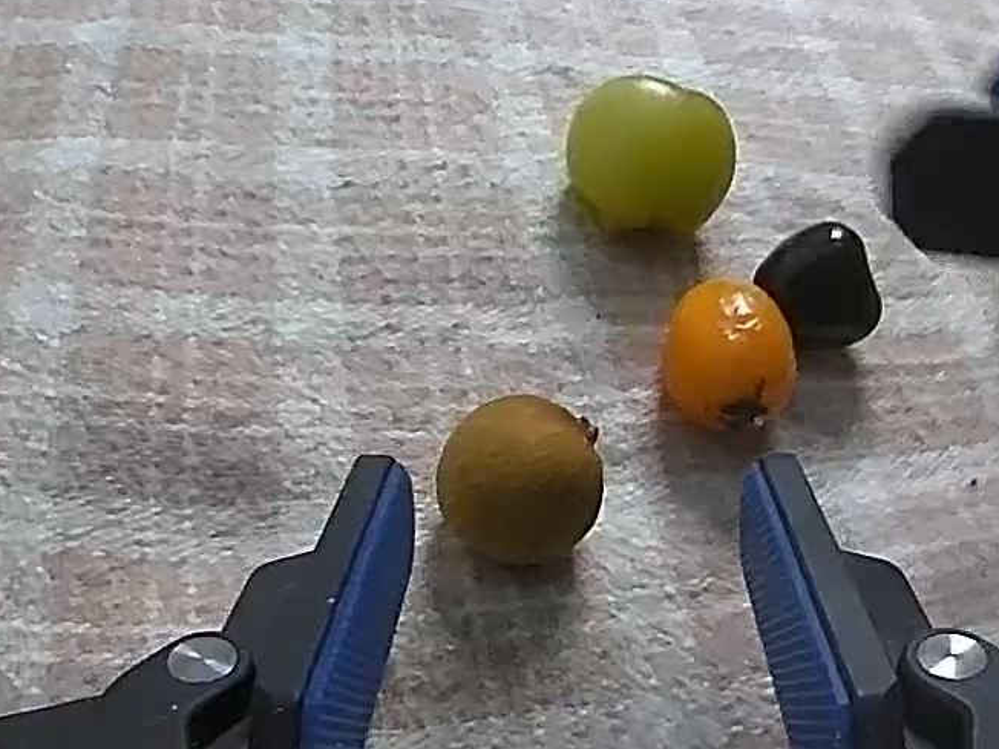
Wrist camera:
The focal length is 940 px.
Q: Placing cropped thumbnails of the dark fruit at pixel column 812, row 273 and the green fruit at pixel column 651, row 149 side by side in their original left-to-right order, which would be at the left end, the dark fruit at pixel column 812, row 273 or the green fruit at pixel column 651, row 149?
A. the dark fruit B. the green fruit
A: B
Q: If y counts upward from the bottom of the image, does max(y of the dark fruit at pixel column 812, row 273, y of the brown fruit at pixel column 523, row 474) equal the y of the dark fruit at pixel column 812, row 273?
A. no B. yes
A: B
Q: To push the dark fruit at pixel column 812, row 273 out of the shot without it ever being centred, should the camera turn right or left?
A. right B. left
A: B
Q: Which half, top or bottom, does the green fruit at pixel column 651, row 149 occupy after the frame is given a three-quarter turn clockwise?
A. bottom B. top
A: B
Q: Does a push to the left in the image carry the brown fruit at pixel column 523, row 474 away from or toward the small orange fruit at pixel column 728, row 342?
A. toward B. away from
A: B
